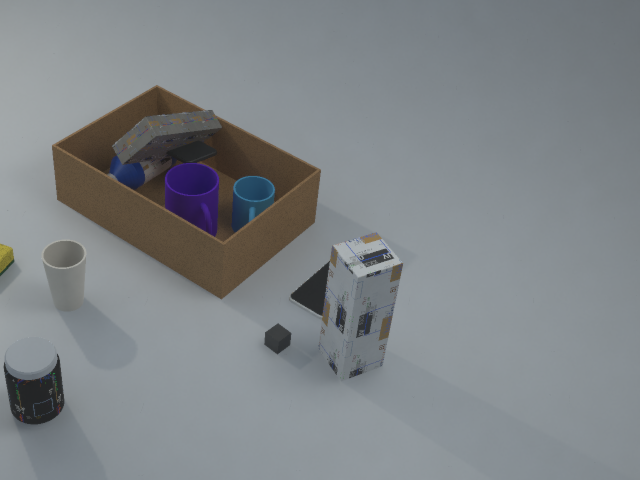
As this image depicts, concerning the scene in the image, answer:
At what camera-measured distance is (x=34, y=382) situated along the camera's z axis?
1361 mm

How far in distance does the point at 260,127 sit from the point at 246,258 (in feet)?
1.462

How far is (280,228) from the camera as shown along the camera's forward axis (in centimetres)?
170.4

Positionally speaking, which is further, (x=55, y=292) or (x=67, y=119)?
(x=67, y=119)

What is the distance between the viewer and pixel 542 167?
2003 millimetres

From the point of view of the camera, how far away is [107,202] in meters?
1.698

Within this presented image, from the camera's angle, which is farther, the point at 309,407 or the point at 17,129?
the point at 17,129

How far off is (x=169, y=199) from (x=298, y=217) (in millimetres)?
225

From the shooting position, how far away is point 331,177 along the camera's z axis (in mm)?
1914

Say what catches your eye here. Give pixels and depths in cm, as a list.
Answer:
- block (277,338): 155.0 cm

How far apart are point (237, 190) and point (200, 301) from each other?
22.3 centimetres

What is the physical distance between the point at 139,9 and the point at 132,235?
2.674ft

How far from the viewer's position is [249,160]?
5.983 ft

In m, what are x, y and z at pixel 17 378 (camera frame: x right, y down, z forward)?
(-0.409, 0.187, 1.360)

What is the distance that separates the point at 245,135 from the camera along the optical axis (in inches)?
70.70

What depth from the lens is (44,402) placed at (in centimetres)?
139.2

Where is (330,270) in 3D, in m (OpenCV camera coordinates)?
(0.015, 0.044, 1.463)

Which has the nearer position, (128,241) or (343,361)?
(343,361)
